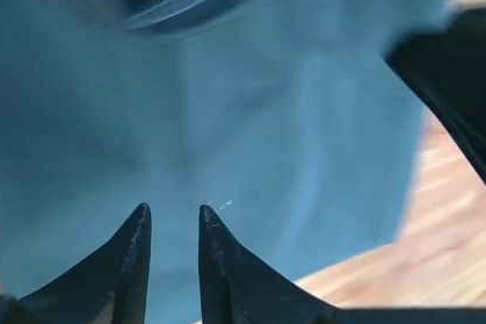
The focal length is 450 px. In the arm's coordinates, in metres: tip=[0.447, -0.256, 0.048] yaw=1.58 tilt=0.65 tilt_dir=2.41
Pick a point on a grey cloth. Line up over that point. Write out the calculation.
Grey cloth: at (171, 42)
Where the gripper would land: (139, 183)
Error right in the image ≈ 0.012 m
Error up in the image ≈ 0.052 m
Image right, in the arm's axes = (cos(yaw), sin(yaw)) = (cos(1.58), sin(1.58)) = (-0.009, 1.000)
Image up, in the arm's axes = (-sin(yaw), cos(yaw)) = (-1.000, -0.009)
Move = error right * image right + error up * image up = 0.012 * (-0.009, 1.000) + 0.052 * (-1.000, -0.009) = (-0.052, 0.012) m
Target = tip + move = (0.447, -0.256) + (-0.052, 0.012) = (0.395, -0.244) m
Length of the move = sqrt((-0.052)^2 + 0.012^2) = 0.053 m
Lined up before moving (within 0.02 m)? 0.053 >= 0.02, so no
